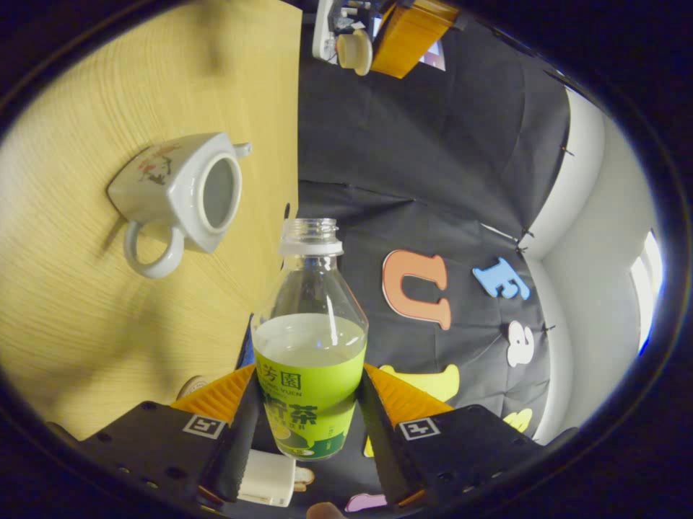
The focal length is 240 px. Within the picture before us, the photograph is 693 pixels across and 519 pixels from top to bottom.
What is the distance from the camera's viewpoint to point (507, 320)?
843 mm

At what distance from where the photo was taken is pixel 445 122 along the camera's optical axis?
0.784 m

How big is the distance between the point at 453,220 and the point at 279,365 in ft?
3.928

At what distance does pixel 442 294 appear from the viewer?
2.682 feet

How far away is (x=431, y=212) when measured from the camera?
1068mm

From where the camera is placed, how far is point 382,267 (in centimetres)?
80.8

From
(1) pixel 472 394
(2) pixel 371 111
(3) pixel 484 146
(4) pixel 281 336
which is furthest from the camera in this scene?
(3) pixel 484 146

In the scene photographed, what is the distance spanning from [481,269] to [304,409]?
3.675ft

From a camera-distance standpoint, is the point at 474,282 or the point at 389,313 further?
the point at 474,282

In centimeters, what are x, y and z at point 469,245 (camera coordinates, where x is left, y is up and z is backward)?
(-63.0, 8.3, -105.3)

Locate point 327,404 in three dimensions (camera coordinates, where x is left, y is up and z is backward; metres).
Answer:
(0.007, -0.083, -0.095)

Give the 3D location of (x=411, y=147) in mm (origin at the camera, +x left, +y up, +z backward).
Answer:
(-269, 496, -785)

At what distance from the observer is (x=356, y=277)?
75.0cm

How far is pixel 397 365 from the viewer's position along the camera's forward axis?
1.971 feet

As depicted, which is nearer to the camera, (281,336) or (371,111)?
(281,336)

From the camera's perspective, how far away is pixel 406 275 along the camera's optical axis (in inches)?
32.11

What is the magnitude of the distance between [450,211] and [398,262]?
523mm

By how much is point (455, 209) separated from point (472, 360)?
81.1cm

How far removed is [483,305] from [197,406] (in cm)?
103.4

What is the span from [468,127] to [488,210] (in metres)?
0.498

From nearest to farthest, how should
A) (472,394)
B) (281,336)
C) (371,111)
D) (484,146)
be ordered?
(281,336) < (472,394) < (371,111) < (484,146)

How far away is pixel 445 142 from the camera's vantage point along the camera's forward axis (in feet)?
2.554

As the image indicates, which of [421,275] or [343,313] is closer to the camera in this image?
[343,313]
